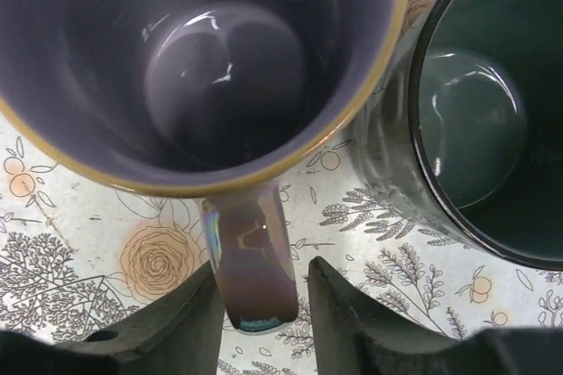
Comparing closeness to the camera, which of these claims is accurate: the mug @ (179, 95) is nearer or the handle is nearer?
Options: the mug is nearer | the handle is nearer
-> the handle is nearer
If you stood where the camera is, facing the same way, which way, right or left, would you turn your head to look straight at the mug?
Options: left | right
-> left
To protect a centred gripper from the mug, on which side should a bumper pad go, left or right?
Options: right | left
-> left
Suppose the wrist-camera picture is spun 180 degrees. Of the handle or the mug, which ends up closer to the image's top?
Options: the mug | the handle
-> the handle
